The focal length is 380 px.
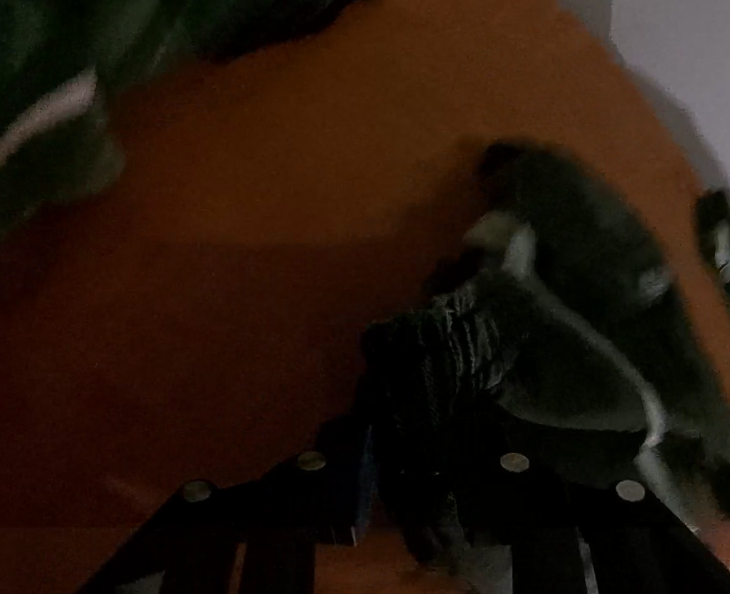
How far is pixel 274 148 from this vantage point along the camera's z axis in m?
0.24

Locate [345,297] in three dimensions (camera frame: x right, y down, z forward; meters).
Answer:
(-0.011, 0.000, 0.227)

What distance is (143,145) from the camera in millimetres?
200

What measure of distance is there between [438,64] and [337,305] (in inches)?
11.61

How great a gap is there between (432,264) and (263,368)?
133mm

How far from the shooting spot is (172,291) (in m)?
0.19

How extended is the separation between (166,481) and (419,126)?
1.028ft

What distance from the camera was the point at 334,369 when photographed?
0.686ft

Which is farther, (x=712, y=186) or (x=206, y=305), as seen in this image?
(x=712, y=186)

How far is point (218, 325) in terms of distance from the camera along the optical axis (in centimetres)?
19.1

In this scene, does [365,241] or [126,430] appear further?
[365,241]

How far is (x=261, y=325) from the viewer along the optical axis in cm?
20.0

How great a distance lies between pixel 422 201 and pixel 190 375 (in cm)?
19.7

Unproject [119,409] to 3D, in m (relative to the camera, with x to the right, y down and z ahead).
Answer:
(-0.122, 0.055, 0.155)

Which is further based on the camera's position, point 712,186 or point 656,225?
point 712,186

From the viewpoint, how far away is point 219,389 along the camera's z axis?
0.592ft

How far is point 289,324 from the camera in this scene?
0.680 ft
